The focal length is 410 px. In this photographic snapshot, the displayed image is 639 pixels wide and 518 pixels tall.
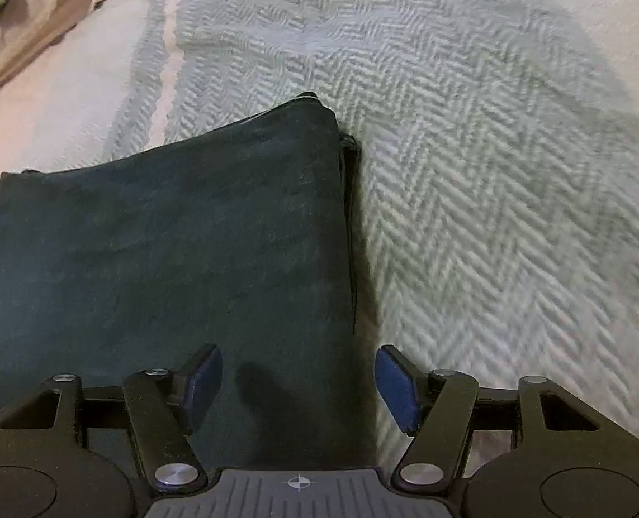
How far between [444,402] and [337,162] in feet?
0.453

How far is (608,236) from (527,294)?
0.046 m

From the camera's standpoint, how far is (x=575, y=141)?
16.2 centimetres

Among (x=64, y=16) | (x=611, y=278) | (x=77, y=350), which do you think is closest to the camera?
(x=611, y=278)

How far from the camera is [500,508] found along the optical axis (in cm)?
4.7

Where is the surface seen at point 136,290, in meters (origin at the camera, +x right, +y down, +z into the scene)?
(-0.098, 0.017, 0.203)

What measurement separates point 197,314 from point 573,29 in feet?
0.888

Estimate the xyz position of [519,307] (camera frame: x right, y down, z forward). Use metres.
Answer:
(0.080, 0.020, 0.149)

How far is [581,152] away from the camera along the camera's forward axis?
159 mm

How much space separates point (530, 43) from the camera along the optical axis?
0.191m

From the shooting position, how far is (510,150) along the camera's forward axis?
175 mm

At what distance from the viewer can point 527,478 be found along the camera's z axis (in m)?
0.053

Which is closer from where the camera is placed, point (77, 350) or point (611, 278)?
point (611, 278)

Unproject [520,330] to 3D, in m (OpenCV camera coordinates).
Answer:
(0.080, 0.028, 0.145)

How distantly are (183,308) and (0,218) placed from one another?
0.238 meters

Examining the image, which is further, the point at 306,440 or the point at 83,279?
the point at 83,279

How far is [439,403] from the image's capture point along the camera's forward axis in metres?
0.081

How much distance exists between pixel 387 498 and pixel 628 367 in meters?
0.126

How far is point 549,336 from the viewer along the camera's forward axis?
13.8cm

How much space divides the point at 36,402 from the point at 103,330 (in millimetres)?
146

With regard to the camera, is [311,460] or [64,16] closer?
[311,460]

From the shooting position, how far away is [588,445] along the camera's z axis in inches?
2.27

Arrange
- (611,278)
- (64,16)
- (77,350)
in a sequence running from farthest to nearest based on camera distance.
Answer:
(64,16) → (77,350) → (611,278)
